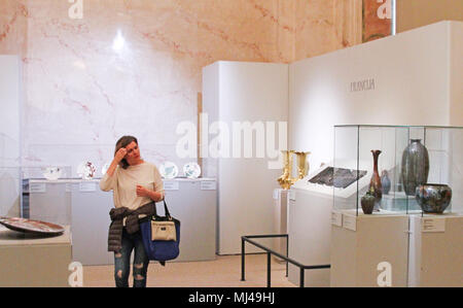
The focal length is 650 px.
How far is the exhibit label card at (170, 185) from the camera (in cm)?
858.6
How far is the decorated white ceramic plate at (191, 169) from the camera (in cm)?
893.0
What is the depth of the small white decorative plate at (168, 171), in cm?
876.6
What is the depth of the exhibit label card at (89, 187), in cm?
824.2
